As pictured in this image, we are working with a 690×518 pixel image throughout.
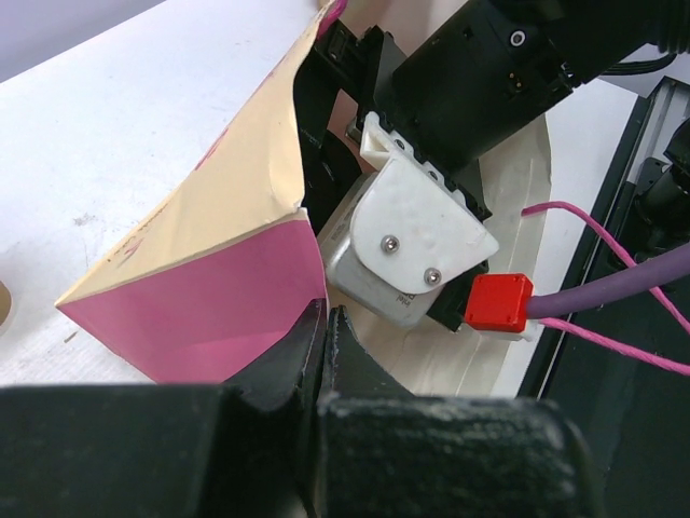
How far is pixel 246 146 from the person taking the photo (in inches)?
5.53

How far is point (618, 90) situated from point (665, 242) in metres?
0.298

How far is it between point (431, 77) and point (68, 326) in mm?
361

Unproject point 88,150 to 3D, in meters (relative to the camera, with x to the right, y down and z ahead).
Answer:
(-0.291, -0.130, 0.482)

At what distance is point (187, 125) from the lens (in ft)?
1.692

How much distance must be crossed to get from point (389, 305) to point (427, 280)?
0.015 m

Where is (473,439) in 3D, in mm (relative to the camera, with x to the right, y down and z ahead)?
(10, 13, 31)

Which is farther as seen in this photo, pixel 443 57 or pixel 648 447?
pixel 648 447

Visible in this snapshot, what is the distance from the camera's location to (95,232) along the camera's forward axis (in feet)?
1.383

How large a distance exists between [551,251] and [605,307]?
7.5cm

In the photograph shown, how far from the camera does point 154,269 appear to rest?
0.166 metres

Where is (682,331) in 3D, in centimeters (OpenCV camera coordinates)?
(33.2, 6.6, 40.9)

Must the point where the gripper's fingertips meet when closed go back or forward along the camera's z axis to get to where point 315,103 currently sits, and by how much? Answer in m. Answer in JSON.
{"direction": "forward", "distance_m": 0.033}

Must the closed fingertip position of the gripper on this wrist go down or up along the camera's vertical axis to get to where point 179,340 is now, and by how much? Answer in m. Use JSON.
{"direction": "down", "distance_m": 0.020}

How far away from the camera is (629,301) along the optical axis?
0.423 metres

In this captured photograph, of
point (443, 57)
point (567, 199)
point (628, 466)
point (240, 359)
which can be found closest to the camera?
point (443, 57)

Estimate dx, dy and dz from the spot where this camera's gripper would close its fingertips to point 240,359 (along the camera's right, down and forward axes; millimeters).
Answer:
(-41, 26, 42)

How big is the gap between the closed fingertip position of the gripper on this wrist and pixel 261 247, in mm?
34

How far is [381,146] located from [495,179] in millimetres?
114

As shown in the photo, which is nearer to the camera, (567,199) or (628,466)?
(628,466)

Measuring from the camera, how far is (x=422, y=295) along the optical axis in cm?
13.9

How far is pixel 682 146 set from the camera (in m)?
0.397

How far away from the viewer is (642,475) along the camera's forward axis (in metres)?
0.333

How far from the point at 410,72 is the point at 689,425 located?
390 millimetres

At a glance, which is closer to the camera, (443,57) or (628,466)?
(443,57)

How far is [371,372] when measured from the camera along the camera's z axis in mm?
86

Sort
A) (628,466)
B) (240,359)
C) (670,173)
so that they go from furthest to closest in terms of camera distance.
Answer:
(670,173)
(628,466)
(240,359)
